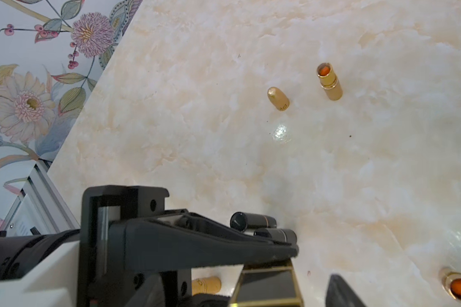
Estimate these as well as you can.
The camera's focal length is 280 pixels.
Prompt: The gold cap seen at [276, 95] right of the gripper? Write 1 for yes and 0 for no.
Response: 1

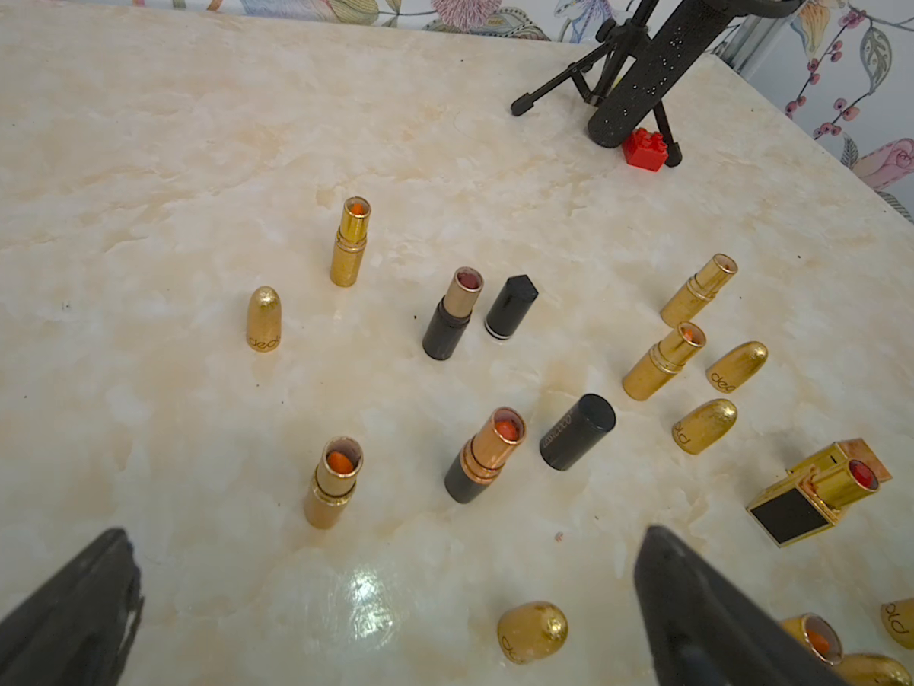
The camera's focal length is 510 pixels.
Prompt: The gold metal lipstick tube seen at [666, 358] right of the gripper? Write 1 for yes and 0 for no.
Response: 1

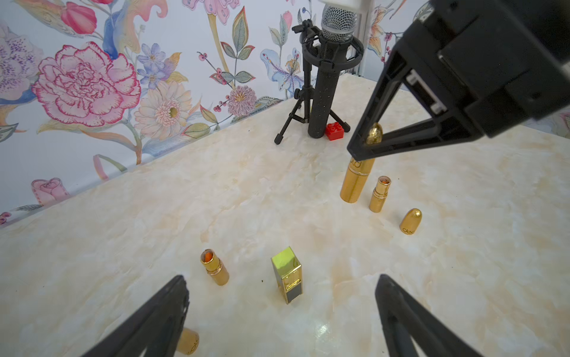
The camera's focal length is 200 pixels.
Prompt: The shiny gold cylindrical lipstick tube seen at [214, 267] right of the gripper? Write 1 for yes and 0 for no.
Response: 0

